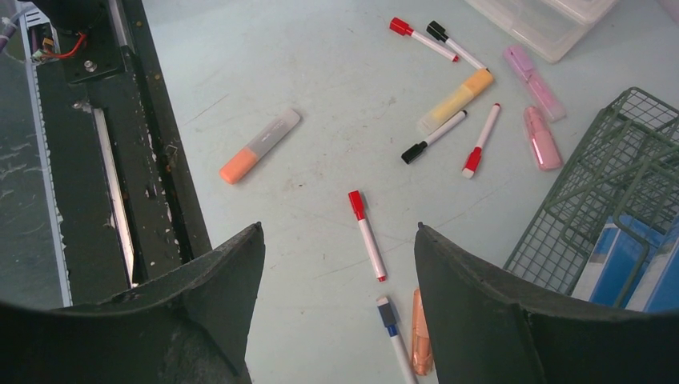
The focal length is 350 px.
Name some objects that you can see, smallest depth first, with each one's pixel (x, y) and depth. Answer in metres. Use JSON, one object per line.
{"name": "blue and white box", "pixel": [613, 258], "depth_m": 0.275}
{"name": "red whiteboard marker", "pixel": [355, 199], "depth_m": 0.393}
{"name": "orange highlighter", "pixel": [255, 150], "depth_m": 0.407}
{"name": "red whiteboard marker", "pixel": [474, 159], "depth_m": 0.412}
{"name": "pink highlighter", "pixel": [548, 157], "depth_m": 0.413}
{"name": "green wire basket", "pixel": [626, 162], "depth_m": 0.422}
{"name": "clear plastic container", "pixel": [551, 28], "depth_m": 0.427}
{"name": "yellow highlighter", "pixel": [481, 79], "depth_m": 0.438}
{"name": "pink highlighter", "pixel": [515, 55], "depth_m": 0.454}
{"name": "red whiteboard marker", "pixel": [398, 26], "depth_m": 0.469}

